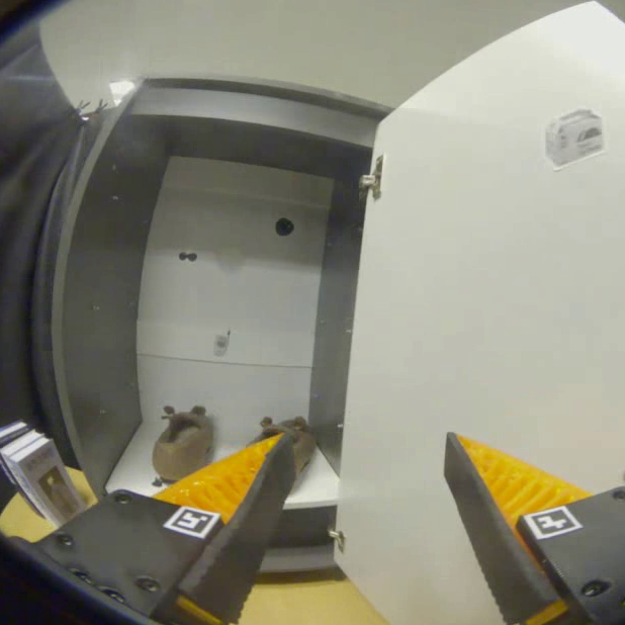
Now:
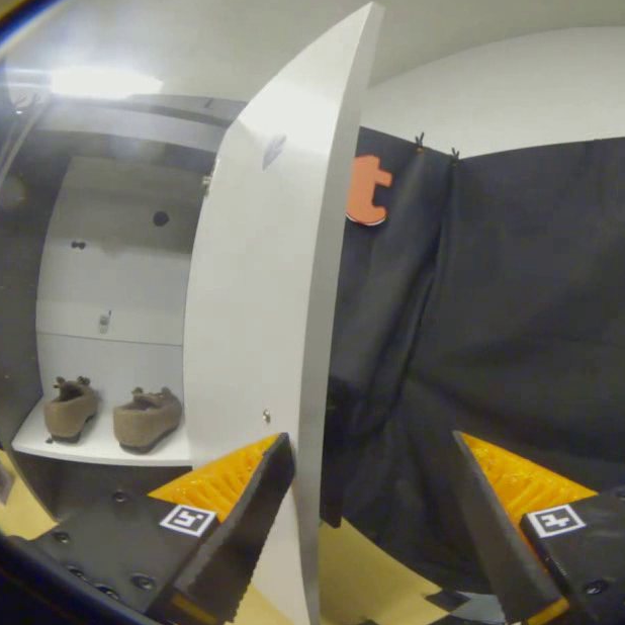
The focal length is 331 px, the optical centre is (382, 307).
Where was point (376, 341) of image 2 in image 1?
hidden
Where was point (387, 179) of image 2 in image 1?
hidden
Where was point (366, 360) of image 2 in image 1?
hidden
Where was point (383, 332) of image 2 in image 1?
hidden
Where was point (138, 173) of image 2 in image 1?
[251, 176]
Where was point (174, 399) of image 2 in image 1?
[308, 430]
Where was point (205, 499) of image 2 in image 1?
on the gripper
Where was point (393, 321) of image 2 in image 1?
hidden
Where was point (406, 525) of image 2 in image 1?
hidden
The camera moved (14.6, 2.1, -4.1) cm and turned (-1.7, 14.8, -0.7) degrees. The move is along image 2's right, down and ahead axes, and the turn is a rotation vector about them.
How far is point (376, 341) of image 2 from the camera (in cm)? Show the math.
Match in image 1: hidden, so can't triangulate
Depth ≈ 106.1 cm
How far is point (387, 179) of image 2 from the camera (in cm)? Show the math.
Match in image 1: hidden, so can't triangulate
Depth ≈ 106.0 cm
